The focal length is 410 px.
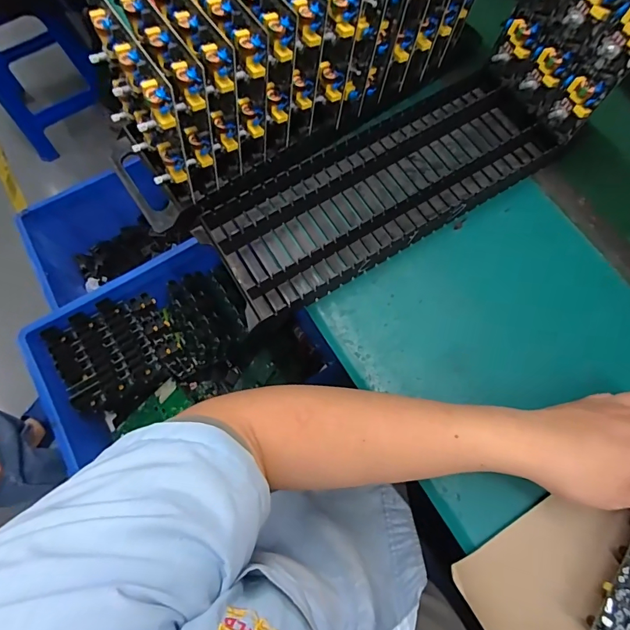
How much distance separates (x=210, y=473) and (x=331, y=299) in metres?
0.231

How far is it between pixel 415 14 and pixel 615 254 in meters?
0.325

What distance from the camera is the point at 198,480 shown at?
0.241 metres

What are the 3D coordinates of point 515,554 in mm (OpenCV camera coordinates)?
(177, 212, 347)

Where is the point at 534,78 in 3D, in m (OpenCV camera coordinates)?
(0.234, -0.249, 0.441)

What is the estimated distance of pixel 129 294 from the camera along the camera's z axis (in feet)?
2.986

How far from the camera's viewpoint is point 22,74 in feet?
4.722

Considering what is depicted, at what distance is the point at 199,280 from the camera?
90.7cm

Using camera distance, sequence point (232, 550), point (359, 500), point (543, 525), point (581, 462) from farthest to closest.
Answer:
point (359, 500) → point (543, 525) → point (581, 462) → point (232, 550)

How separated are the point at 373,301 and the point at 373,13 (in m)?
0.268

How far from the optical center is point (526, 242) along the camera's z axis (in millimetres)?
451

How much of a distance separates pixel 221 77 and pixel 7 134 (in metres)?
1.422

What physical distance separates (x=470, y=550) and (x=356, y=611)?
0.464ft

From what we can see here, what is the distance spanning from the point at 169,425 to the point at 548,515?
0.333m

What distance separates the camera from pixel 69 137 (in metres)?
1.402

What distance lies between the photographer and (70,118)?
4.481ft

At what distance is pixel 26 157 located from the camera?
54.90 inches

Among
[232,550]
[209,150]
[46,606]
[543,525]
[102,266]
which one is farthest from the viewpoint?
[102,266]

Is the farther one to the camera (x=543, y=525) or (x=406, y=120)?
(x=406, y=120)

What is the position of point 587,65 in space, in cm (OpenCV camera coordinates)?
(26.7, -24.2, 40.5)

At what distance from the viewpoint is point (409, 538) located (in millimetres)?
413

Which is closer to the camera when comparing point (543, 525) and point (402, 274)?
point (543, 525)

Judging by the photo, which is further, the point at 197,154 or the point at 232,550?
the point at 197,154
